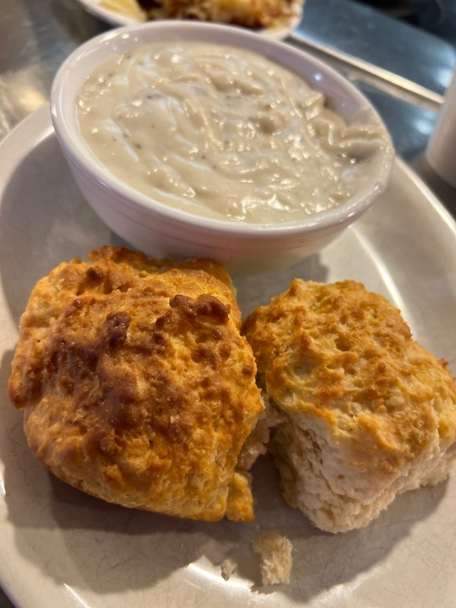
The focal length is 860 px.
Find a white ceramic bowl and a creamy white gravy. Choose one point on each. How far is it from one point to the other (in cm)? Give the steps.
White ceramic bowl: at (180, 224), depth: about 28.4 cm
Creamy white gravy: at (223, 133), depth: about 32.3 cm
Offset across the image: about 4.0 cm
Depth offset = 32.3 - 28.4 = 3.9 cm
Distance = sqrt(offset across the image^2 + depth offset^2) = sqrt(4.0^2 + 3.9^2) = 5.6 cm
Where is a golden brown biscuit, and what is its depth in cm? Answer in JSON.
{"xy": [138, 383], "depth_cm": 25.0}
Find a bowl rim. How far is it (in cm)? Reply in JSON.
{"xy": [171, 212], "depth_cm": 28.3}
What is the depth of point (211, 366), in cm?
25.9
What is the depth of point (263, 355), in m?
0.28
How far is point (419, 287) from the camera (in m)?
0.35
